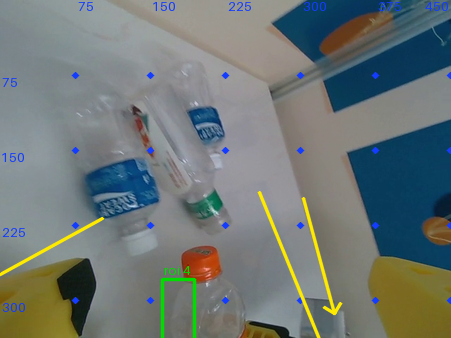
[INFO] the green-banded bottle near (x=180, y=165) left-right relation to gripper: left
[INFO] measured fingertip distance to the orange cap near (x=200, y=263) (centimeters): 12.7
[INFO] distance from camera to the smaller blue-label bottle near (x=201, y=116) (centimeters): 38.2
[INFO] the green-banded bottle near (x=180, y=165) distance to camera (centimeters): 32.4
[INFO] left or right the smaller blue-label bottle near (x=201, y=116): left
